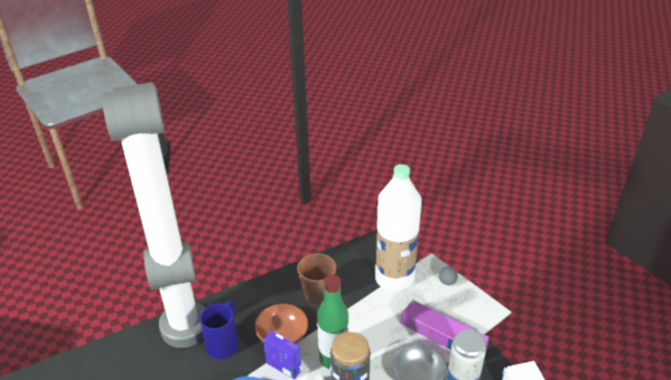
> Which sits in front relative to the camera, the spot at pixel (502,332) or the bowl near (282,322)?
The bowl near (282,322).
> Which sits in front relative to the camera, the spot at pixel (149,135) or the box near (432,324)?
The spot at pixel (149,135).
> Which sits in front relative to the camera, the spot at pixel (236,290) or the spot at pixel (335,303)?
The spot at pixel (335,303).
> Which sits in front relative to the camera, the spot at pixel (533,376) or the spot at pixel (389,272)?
The spot at pixel (533,376).
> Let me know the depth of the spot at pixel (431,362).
1.34 meters.
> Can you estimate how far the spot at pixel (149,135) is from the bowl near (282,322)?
0.52 meters.
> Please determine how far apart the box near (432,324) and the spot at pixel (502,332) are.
1.17 meters.
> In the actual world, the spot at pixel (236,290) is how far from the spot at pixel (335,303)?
0.36 meters.
